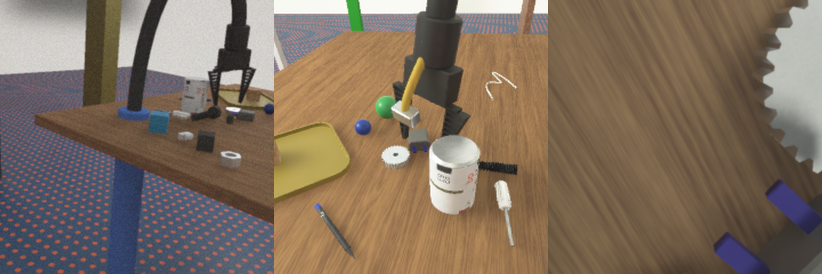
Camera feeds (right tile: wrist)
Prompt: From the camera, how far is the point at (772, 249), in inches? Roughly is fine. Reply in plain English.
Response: Looking through the camera, the point at (772, 249) is about 5 in away.

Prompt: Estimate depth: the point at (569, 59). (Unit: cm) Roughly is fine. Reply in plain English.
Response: Relative to the camera, the point at (569, 59) sits at a depth of 12 cm.

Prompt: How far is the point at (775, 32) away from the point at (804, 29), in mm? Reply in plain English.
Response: Taking depth into account, the point at (775, 32) and the point at (804, 29) are 8 mm apart.

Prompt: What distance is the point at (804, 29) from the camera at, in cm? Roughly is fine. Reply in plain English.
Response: Seen from the camera, the point at (804, 29) lies at a depth of 11 cm.

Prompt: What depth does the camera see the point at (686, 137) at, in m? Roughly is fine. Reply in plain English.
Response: In camera coordinates, the point at (686, 137) has a depth of 0.13 m.

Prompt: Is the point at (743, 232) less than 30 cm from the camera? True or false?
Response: True

